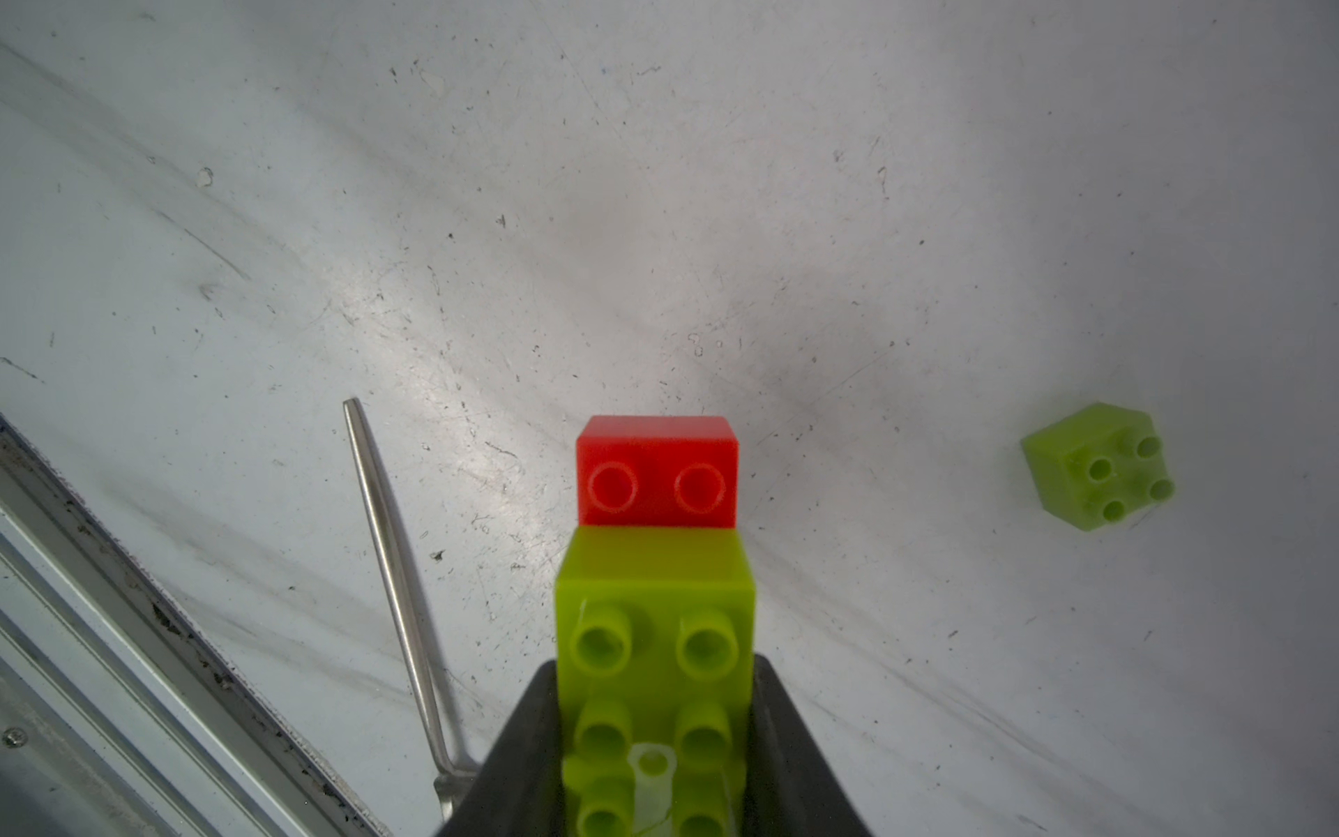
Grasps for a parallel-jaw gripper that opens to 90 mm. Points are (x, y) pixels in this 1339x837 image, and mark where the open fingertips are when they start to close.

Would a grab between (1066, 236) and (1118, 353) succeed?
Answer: No

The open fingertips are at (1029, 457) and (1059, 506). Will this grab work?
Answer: No

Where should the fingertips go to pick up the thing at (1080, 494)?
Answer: [[1033, 388], [1104, 541]]

